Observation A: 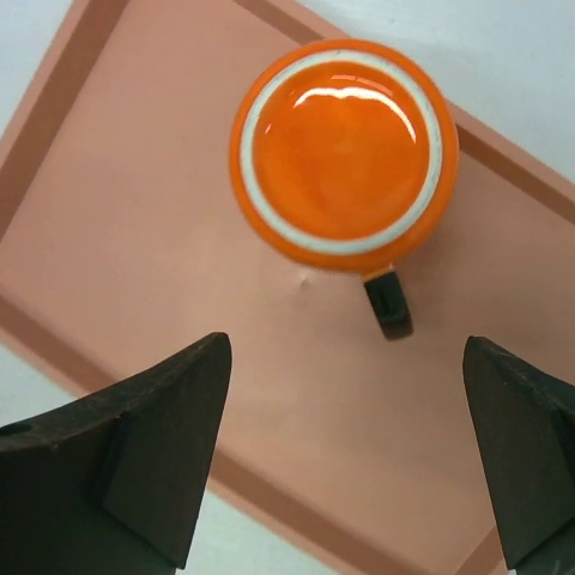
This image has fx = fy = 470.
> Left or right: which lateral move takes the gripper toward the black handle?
right
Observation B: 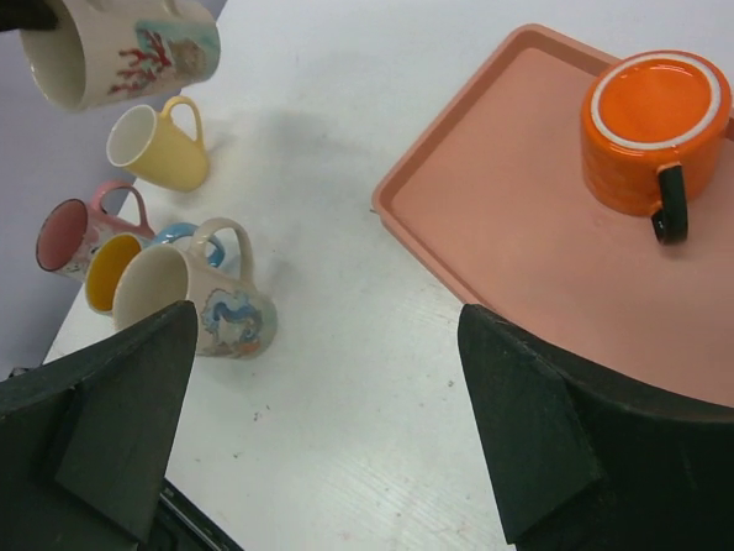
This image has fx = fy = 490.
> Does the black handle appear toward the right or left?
right
